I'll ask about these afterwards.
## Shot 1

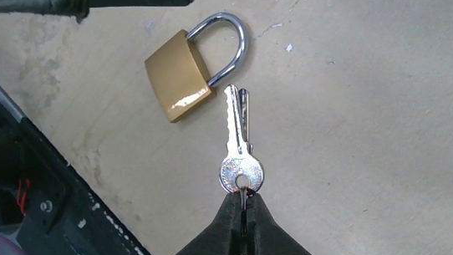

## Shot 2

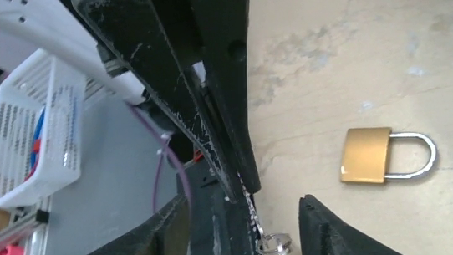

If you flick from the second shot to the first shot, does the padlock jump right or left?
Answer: Left
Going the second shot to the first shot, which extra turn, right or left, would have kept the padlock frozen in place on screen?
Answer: Left
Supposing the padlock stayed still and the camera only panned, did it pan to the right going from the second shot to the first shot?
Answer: Yes
